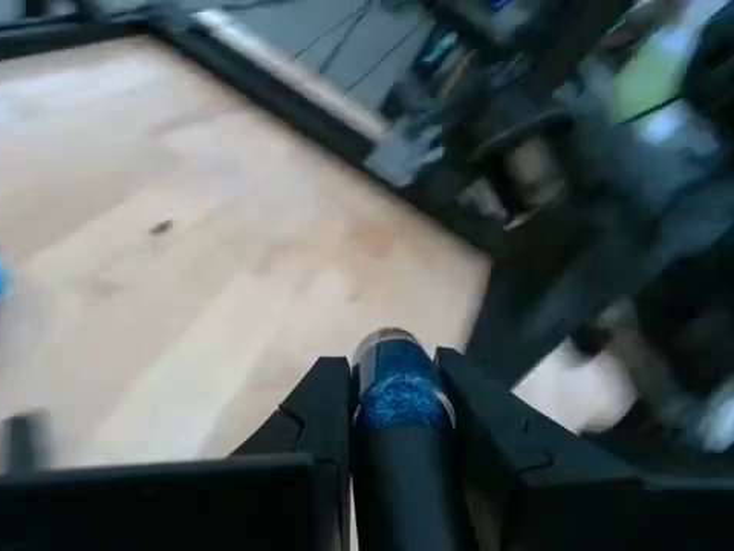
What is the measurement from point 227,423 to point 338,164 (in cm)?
32.8

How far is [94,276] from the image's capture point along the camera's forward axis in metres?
0.28

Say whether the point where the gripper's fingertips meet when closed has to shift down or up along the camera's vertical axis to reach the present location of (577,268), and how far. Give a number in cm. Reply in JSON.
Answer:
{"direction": "up", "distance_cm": 2.2}

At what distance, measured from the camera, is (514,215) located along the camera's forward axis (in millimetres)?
183

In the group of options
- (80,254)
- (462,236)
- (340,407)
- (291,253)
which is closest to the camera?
(340,407)

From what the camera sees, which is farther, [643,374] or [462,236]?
[462,236]

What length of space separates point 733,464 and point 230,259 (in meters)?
0.29

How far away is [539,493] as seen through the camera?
0.05 meters

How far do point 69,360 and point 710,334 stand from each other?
10.82 inches

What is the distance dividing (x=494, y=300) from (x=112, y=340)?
0.666 ft

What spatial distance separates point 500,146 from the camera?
18.6 centimetres

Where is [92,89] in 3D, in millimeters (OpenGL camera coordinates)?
(-227, 153, -399)

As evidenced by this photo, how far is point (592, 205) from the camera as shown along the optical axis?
155 mm

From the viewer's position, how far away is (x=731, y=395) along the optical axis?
0.562ft

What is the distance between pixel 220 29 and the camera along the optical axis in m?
0.57

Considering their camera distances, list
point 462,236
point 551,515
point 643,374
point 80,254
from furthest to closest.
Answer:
point 462,236
point 80,254
point 643,374
point 551,515

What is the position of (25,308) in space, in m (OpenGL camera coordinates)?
(-0.177, -0.017, -0.247)

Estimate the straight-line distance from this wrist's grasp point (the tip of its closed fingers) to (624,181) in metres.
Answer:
0.10

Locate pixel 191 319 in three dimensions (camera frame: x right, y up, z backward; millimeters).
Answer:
(-106, -26, -295)

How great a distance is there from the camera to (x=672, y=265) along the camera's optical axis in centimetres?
16.5

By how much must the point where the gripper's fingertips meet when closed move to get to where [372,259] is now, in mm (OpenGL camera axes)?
(-2, 34, -323)

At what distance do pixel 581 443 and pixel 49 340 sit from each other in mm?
258

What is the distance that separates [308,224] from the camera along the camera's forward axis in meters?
0.42

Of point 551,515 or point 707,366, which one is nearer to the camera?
point 551,515

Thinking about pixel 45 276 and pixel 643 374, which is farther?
pixel 45 276

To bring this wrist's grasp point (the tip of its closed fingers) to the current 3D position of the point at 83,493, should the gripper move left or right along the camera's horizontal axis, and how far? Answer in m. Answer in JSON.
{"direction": "left", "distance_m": 0.026}

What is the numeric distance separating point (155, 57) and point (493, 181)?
43.0cm
